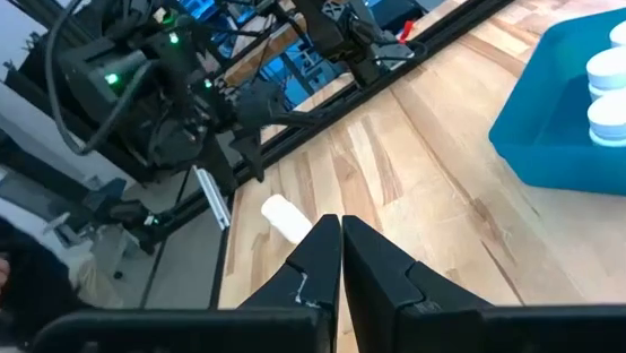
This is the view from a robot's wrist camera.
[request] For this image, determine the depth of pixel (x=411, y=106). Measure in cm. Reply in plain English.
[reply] I'd say 58.9 centimeters.
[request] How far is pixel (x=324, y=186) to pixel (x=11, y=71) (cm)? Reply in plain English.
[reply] Around 387.4 centimeters.
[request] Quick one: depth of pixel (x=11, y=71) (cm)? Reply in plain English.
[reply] I'd estimate 320.8 centimeters.
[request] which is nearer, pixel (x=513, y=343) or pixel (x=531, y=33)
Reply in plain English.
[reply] Pixel (x=513, y=343) is closest.
